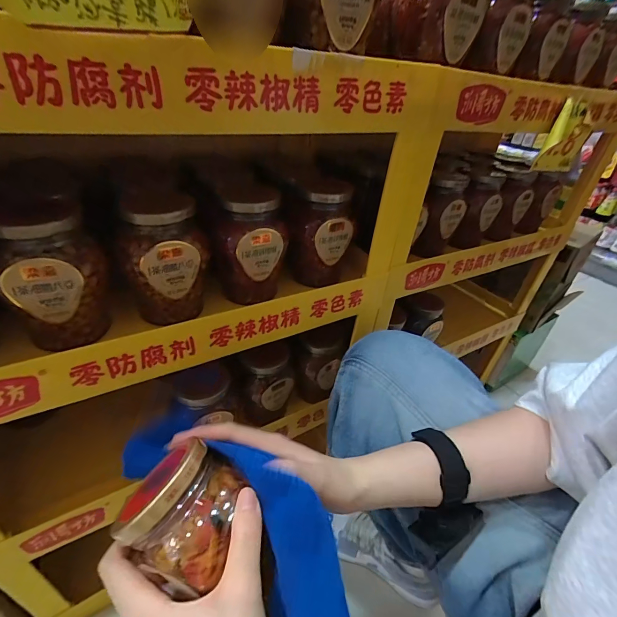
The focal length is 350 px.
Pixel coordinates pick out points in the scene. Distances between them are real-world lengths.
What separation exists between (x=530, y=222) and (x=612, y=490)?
634mm

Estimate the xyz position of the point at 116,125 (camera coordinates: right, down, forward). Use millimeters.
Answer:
(-128, -122, 232)

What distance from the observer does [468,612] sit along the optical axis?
0.34 meters

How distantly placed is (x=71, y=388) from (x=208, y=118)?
0.26 metres

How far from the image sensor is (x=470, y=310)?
890mm

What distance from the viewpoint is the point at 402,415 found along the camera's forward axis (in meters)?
0.38

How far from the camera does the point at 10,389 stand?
0.29m

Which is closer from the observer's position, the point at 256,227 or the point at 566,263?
the point at 256,227

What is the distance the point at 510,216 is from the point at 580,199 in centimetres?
17.9

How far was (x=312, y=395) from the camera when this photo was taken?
0.57 metres

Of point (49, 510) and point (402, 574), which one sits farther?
point (402, 574)

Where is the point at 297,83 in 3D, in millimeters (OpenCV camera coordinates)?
(-8, -179, 280)

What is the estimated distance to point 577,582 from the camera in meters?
0.21

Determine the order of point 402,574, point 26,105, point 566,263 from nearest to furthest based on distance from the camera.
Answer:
point 26,105, point 402,574, point 566,263

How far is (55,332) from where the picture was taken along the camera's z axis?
326 mm

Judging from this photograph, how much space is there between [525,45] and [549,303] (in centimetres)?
64.7

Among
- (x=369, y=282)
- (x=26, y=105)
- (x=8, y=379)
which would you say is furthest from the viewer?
(x=369, y=282)

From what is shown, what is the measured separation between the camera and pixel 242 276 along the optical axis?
40.2cm

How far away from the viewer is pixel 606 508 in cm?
21.2

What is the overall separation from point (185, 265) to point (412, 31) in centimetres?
34.5

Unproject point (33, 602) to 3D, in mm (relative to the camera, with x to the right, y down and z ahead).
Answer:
(-360, 385, 446)

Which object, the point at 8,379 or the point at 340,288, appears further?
the point at 340,288

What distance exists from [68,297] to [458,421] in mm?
402
